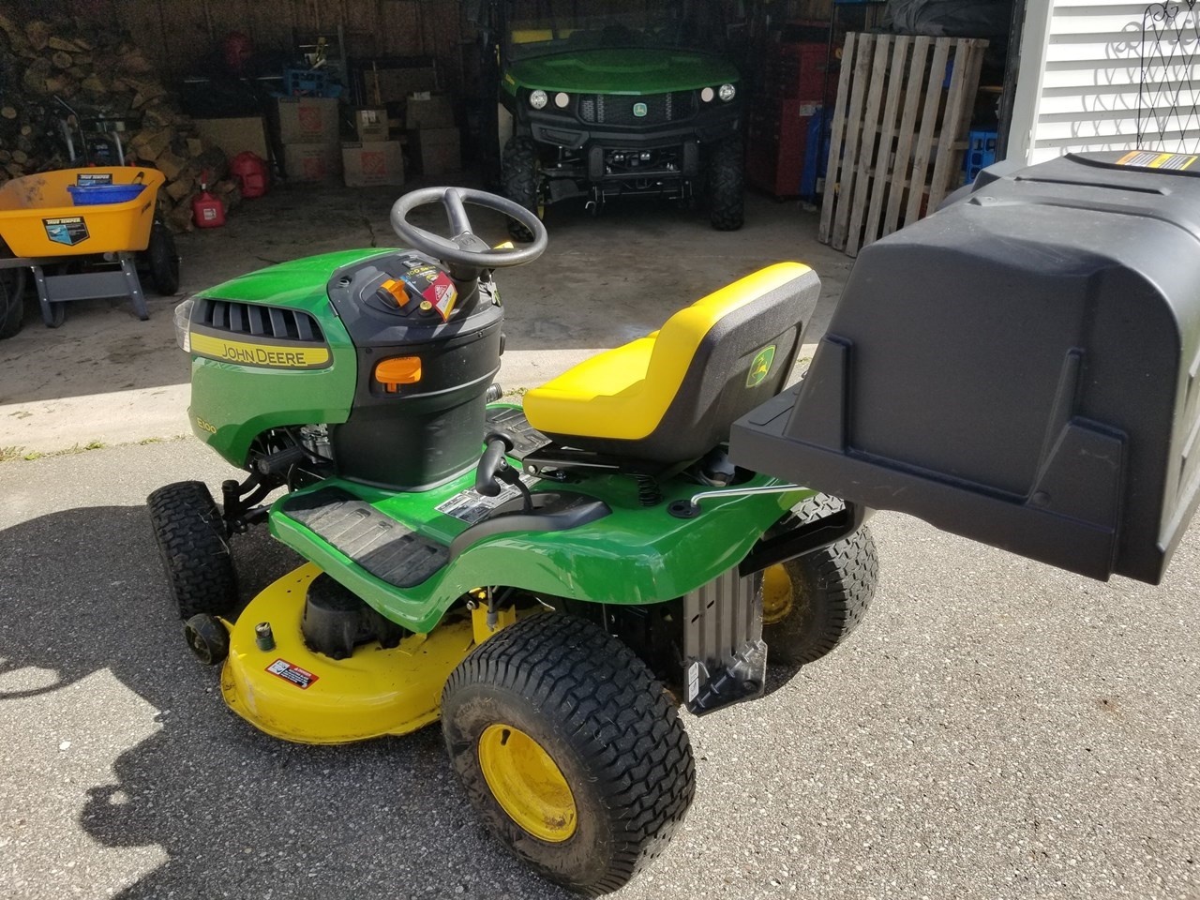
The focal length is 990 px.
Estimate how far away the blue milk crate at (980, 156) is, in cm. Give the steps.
Edge pixels: (974, 130), (969, 182)
Real size ≈ 32.3 cm
Apparent size = √((974 − 969)² + (182 − 130)²) = 52 px
Depth = focal length × real size ÷ apparent size = 990 × 32.3 ÷ 52 = 614.9 cm
